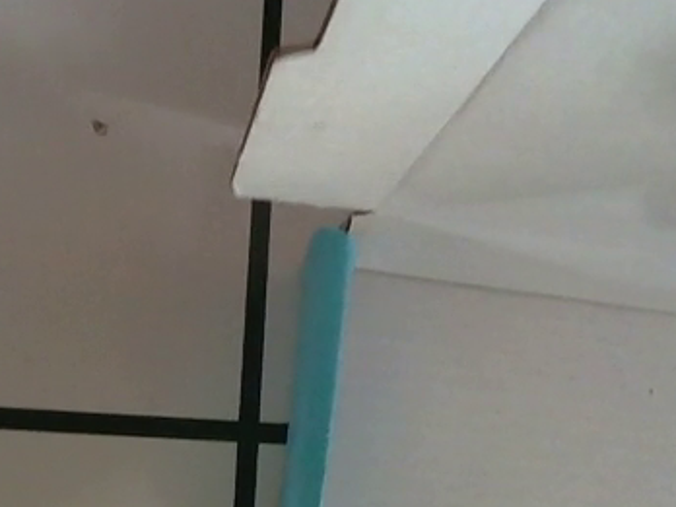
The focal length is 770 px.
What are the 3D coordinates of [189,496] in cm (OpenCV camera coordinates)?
(-2.7, 4.4, 13.7)

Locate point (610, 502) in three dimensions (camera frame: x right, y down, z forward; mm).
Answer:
(54, 50, 158)

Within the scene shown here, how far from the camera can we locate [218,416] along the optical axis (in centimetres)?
14.1

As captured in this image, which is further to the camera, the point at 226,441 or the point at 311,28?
the point at 311,28

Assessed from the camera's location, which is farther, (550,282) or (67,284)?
(550,282)

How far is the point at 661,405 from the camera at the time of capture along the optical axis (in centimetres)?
16.5

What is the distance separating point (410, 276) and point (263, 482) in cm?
5.0

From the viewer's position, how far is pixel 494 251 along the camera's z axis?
157 millimetres

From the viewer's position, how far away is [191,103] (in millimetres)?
152

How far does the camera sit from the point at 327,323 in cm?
14.8

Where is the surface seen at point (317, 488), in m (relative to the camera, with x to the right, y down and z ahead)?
(-0.004, 0.044, 0.141)

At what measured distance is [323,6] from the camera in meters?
0.16

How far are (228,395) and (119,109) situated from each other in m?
0.06

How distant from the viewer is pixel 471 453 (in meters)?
0.15

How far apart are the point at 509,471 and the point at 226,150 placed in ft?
0.28

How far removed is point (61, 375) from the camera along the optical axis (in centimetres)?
13.5

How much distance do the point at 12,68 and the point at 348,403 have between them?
0.09 m

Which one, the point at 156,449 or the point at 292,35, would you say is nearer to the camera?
the point at 156,449

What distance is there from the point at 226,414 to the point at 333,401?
0.02m

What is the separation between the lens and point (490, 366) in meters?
0.16
